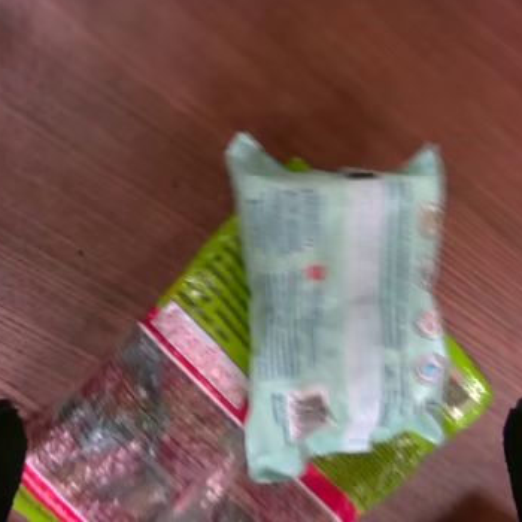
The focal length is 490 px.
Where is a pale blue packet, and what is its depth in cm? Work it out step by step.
Position in the image: (340, 228)
Endpoints: (251, 307), (431, 295)
Size in pixels = √((431 − 251)² + (307 − 295)²) = 180 px
Physical size ≈ 6.6 cm
Depth = focal length × physical size ÷ size in pixels = 490 × 6.6 ÷ 180 = 18.0 cm
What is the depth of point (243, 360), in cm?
19.7
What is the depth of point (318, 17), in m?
0.187
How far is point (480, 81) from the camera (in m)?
0.201
